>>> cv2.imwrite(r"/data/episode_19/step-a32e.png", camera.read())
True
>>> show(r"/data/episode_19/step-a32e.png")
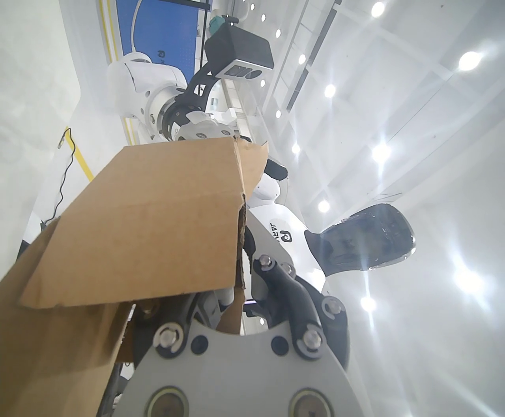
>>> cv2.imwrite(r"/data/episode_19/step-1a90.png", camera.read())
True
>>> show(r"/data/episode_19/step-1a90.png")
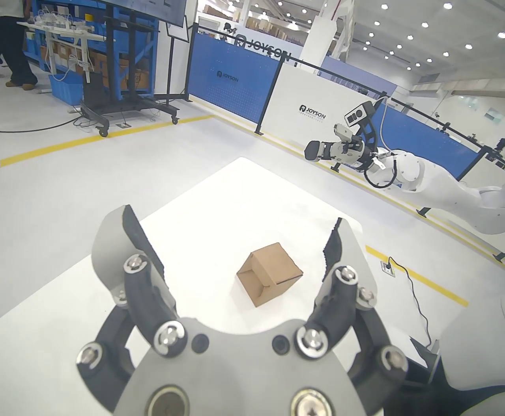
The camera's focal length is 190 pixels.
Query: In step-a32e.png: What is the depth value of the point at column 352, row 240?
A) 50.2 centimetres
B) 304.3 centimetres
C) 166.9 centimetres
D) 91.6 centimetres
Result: A
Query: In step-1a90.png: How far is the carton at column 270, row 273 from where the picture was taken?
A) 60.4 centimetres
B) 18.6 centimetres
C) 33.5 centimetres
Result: C
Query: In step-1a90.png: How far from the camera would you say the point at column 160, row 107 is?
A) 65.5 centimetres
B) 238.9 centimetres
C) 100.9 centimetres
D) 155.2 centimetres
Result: B
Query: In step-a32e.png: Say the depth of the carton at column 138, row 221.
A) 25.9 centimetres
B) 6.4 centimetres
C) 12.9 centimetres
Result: B
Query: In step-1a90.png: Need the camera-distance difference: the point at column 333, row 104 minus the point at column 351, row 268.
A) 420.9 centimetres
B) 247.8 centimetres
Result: B
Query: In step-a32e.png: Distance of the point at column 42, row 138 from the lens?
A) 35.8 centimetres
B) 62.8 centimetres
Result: A
